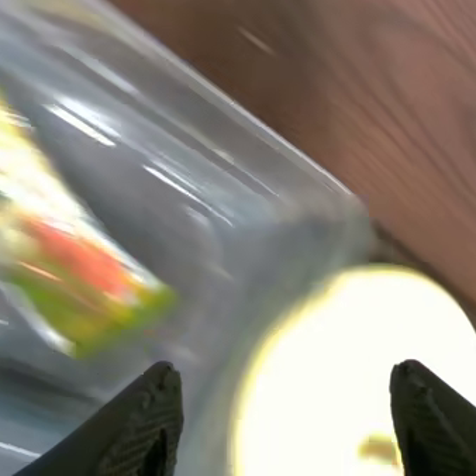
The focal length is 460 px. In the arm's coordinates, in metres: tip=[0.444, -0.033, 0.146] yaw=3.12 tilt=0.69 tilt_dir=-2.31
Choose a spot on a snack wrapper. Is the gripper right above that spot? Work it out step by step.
Snack wrapper: pixel (4, 202)
Spot straight below the gripper: (138, 302)
Offset right in the image ≈ -0.059 m
Offset up in the image ≈ 0.048 m
Image right, in the arm's axes = (cos(yaw), sin(yaw)) = (cos(3.12), sin(3.12)) = (-1.000, 0.022)
Image up, in the arm's axes = (-sin(yaw), cos(yaw)) = (-0.022, -1.000)
Move = offset right * image right + offset up * image up = -0.059 * (-1.000, 0.022) + 0.048 * (-0.022, -1.000) = (0.058, -0.049) m
Goal = tip + move = (0.444, -0.033) + (0.058, -0.049) = (0.502, -0.082) m
Length of the move = sqrt(0.058^2 + (-0.049)^2) = 0.076 m
Lined up (within 0.02 m)? 0.076 >= 0.02, so no
